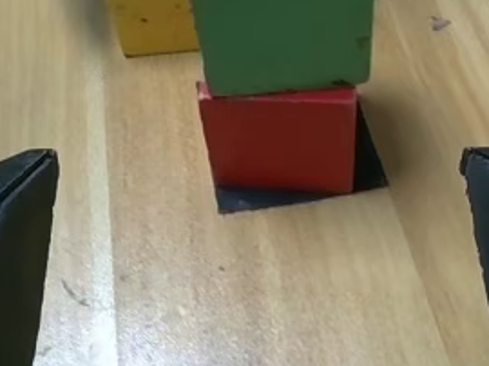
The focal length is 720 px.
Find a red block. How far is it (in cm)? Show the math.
Pixel: (290, 142)
Endpoints: (205, 135), (353, 141)
Span in pixels = sqrt((353 - 205)^2 + (141 - 135)^2) = 148 px
Real span ≈ 3.9 cm
Distance from the camera = focal length * real span / span in pixels = 720 * 3.9 / 148 = 19.0 cm
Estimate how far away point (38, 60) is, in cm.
25.8
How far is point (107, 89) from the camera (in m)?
0.244
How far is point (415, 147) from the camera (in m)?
0.211
